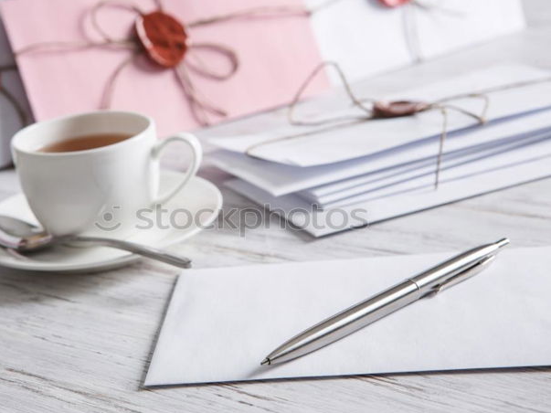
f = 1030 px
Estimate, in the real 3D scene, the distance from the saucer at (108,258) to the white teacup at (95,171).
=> 4.7 cm
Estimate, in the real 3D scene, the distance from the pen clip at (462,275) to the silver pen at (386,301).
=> 4.7 cm
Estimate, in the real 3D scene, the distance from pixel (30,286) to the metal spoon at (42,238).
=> 3.2 cm
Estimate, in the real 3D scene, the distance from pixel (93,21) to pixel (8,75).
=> 7.4 cm
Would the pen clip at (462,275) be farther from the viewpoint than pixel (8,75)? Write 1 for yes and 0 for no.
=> 0
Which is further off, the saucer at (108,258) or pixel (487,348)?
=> The saucer at (108,258)
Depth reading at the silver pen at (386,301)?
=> 47.8 cm
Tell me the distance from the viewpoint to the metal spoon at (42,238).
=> 57.8 cm
